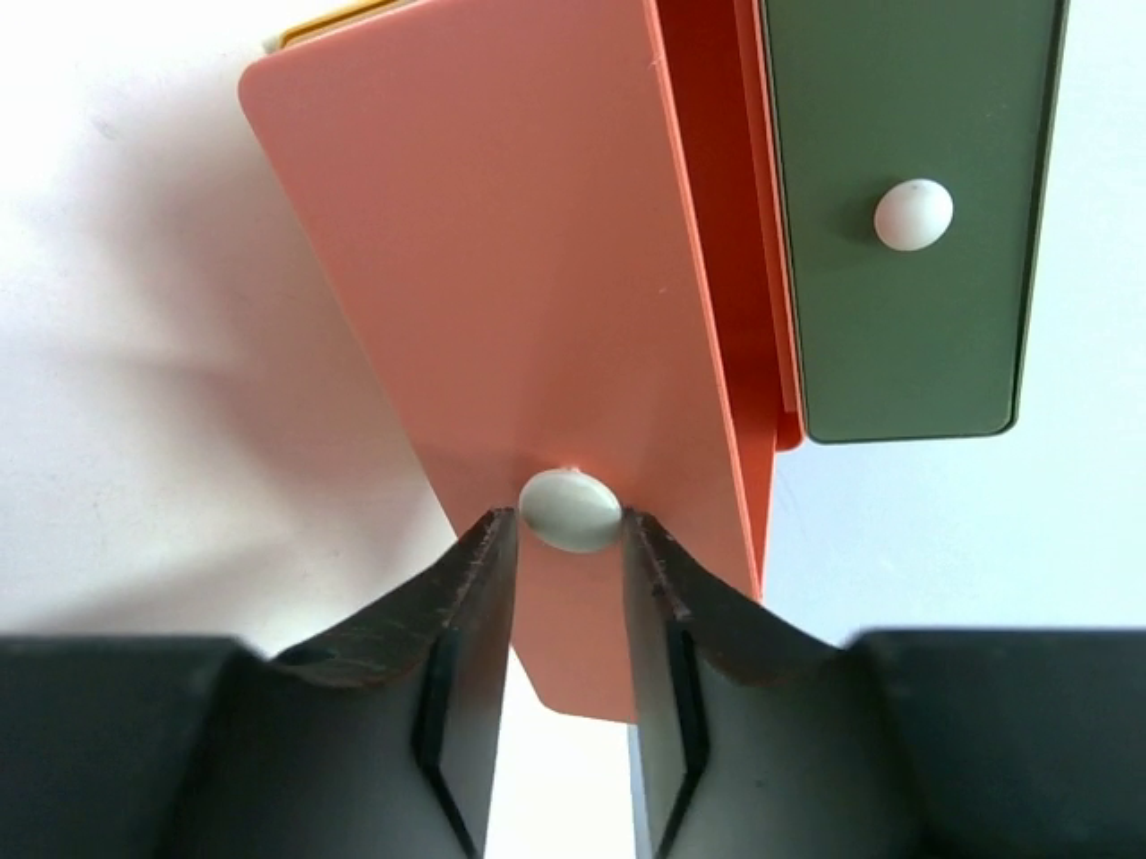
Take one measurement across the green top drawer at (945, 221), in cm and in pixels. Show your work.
Actual size: about 7.1 cm
Endpoints: (786, 221), (1037, 221)
Apparent size = 1037 - 786 = 251 px
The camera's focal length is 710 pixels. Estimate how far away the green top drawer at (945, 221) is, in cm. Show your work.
Distance = focal length * actual size / apparent size = 710 * 7.1 / 251 = 20.1 cm
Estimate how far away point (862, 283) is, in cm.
22.7
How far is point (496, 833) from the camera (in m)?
0.316
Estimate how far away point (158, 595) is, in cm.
16.6
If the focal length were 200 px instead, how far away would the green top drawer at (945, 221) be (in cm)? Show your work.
Distance = focal length * actual size / apparent size = 200 * 7.1 / 251 = 5.7 cm
